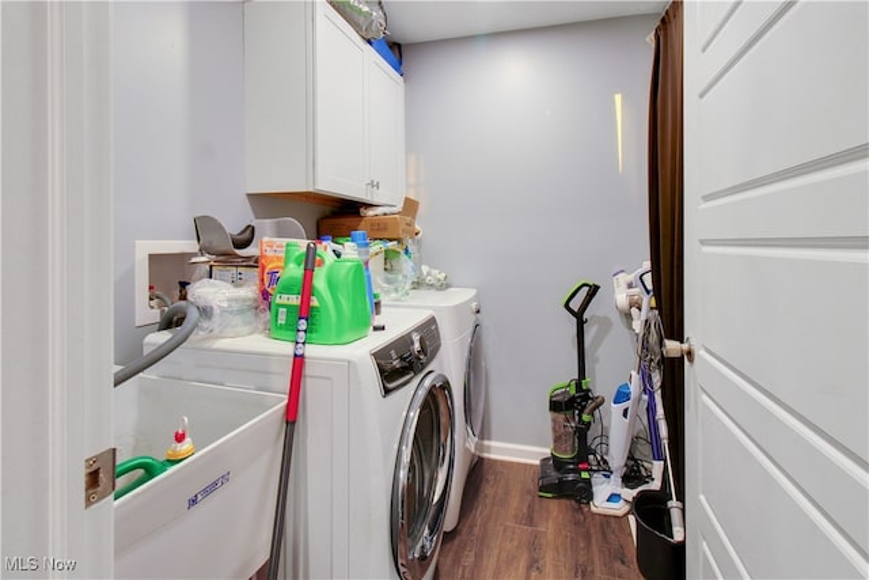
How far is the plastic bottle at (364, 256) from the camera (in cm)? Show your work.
Endpoints: (352, 231), (375, 312)
Physical size ~ 31.8 cm
Apparent size = sqrt((375 - 352)**2 + (312 - 231)**2) = 84 px
Focal length ~ 410 px
Depth = focal length * physical size / apparent size = 410 * 31.8 / 84 = 155.2 cm
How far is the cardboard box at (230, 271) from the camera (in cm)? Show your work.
Endpoints: (208, 272), (257, 274)
Physical size ~ 16.3 cm
Apparent size = sqrt((257 - 208)**2 + (274 - 272)**2) = 49 px
Depth = focal length * physical size / apparent size = 410 * 16.3 / 49 = 136.4 cm
